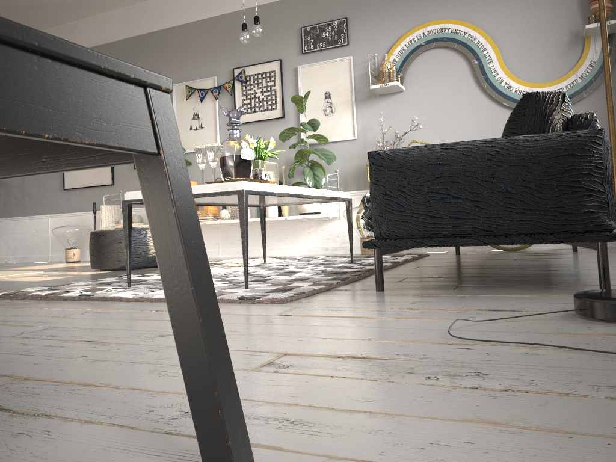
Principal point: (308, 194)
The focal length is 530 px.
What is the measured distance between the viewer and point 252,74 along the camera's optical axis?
219 inches

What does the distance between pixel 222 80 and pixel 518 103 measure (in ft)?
13.2

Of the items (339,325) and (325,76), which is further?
(325,76)

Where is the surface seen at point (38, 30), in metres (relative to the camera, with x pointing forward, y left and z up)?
(0.43, 0.22, 0.13)

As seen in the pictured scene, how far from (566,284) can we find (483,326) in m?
0.91

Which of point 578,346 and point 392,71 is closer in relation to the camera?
point 578,346

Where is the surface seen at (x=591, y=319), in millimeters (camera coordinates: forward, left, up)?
(1393, -742, -326)

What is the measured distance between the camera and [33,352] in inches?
53.5

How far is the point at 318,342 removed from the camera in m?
1.30

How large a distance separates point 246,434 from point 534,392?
520 millimetres

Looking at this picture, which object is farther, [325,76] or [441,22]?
[325,76]

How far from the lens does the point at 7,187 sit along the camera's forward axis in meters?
7.10

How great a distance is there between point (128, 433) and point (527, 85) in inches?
174

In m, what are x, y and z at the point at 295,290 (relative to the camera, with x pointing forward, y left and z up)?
(2.25, 0.05, -0.41)

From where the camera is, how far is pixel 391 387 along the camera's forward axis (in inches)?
36.0

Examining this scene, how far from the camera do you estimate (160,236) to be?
558 mm

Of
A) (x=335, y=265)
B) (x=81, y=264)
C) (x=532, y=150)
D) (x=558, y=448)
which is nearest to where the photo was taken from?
(x=558, y=448)

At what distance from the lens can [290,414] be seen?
0.81 meters

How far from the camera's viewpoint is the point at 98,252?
4341mm

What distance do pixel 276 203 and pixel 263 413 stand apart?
2.89 metres

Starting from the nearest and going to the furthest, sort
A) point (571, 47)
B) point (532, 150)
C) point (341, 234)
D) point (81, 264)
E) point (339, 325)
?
1. point (339, 325)
2. point (532, 150)
3. point (571, 47)
4. point (341, 234)
5. point (81, 264)

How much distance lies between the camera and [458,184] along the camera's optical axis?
2005 millimetres

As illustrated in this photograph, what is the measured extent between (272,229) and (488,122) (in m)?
2.32
